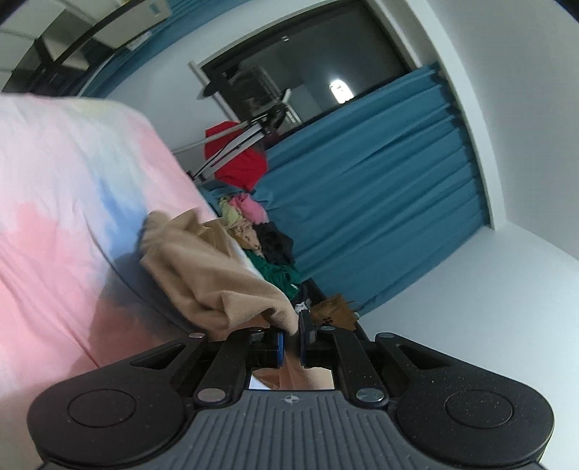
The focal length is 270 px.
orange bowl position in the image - can't see any orange bowl
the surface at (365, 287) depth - 2.25 m
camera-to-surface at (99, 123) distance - 0.36 m
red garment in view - true
